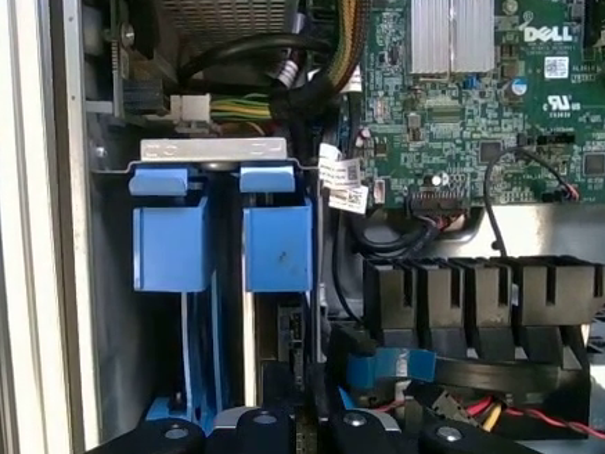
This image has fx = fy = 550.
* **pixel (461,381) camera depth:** 209 millimetres
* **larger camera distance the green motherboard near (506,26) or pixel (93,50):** the green motherboard near (506,26)
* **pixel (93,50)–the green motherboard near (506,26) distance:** 234 millimetres
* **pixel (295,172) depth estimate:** 172 millimetres
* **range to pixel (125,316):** 187 millimetres
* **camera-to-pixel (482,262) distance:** 253 millimetres
